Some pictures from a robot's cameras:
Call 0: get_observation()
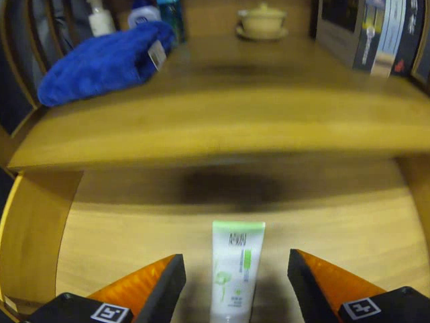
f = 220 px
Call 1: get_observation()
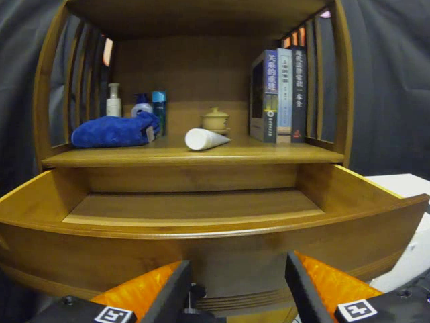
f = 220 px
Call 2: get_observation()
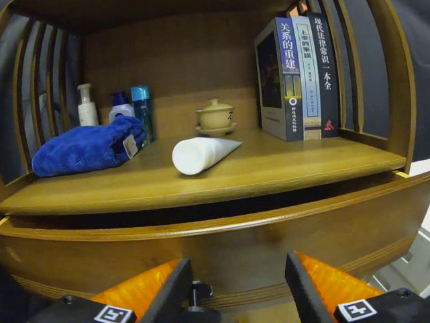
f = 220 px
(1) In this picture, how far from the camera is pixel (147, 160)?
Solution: 0.318 metres.
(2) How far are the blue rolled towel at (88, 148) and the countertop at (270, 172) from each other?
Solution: 0.249 metres.
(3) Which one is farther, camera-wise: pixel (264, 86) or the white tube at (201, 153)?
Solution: Pixel (264, 86).
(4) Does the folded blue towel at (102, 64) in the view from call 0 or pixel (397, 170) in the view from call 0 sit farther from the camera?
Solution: Pixel (397, 170) in the view from call 0.
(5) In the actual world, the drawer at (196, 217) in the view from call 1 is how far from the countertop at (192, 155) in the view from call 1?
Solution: 0.123 metres.
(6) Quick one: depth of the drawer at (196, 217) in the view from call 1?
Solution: 0.365 metres.
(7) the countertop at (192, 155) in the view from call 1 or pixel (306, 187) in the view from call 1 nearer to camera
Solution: The countertop at (192, 155) in the view from call 1.
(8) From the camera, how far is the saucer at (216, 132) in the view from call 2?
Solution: 0.443 metres.
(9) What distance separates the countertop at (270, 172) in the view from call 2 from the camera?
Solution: 0.214 metres.
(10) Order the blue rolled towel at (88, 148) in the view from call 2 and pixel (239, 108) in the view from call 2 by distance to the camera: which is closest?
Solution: The blue rolled towel at (88, 148) in the view from call 2.
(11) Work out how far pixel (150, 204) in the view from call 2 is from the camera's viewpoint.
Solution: 0.189 metres.
